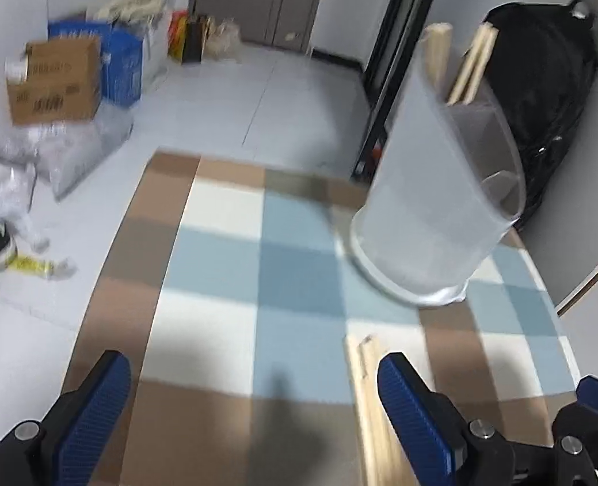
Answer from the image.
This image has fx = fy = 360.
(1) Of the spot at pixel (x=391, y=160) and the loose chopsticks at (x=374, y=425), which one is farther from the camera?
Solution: the spot at pixel (x=391, y=160)
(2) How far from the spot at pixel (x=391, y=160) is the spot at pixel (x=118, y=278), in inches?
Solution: approximately 7.9 in
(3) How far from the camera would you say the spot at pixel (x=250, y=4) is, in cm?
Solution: approximately 198.9 cm
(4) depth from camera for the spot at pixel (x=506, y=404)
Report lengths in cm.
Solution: approximately 22.5 cm
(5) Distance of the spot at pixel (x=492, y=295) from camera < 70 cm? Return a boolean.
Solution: true
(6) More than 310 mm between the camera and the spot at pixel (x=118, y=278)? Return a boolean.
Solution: false
